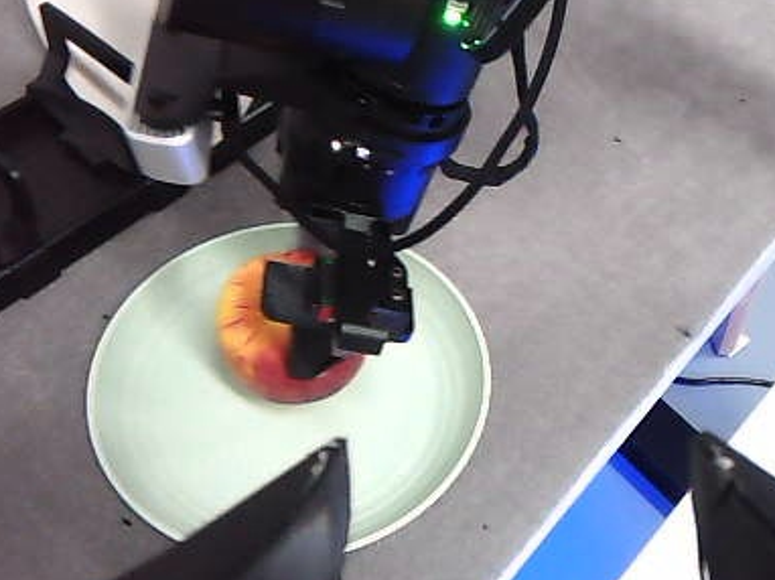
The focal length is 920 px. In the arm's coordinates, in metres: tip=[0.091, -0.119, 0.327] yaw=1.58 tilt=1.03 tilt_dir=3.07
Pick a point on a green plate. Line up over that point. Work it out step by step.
Green plate: at (185, 443)
Where the gripper would land: below the picture
Offset right in the picture ~ -0.132 m
Offset up in the picture ~ 0.163 m
Picture right, in the arm's axes = (cos(yaw), sin(yaw)) = (cos(1.58), sin(1.58)) = (-0.009, 1.000)
Picture up, in the arm's axes = (-sin(yaw), cos(yaw)) = (-1.000, -0.009)
Move = offset right * picture right + offset up * picture up = -0.132 * (-0.009, 1.000) + 0.163 * (-1.000, -0.009) = (-0.162, -0.133) m
New position = tip + move = (0.091, -0.119) + (-0.162, -0.133) = (-0.071, -0.252) m
Length of the move = sqrt((-0.162)**2 + (-0.133)**2) = 0.210 m
Lined up before the move (within 0.02 m)? 0.210 >= 0.02, so no
